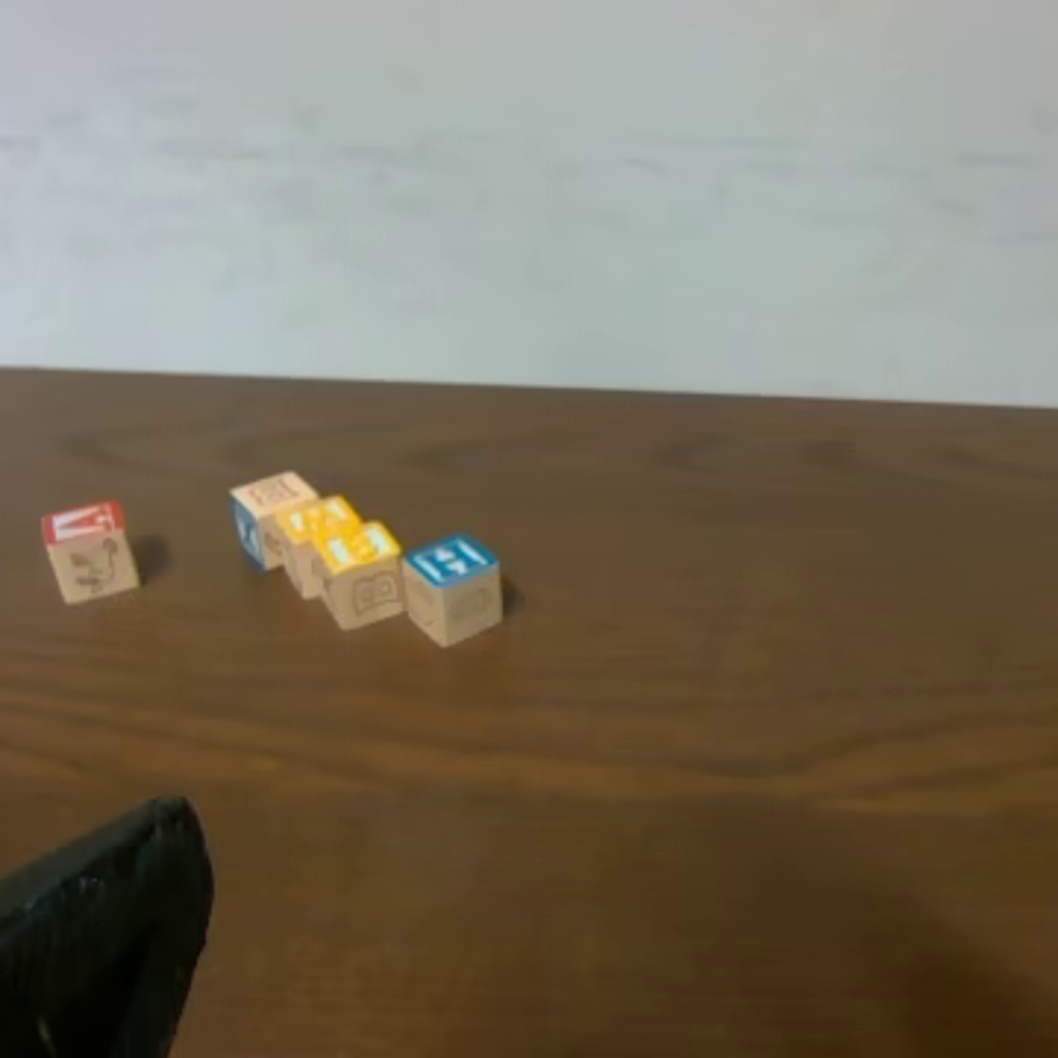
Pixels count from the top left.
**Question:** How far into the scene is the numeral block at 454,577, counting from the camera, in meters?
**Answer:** About 0.374 meters from the camera.

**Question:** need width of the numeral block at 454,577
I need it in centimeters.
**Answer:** 4.1 centimeters, roughly.

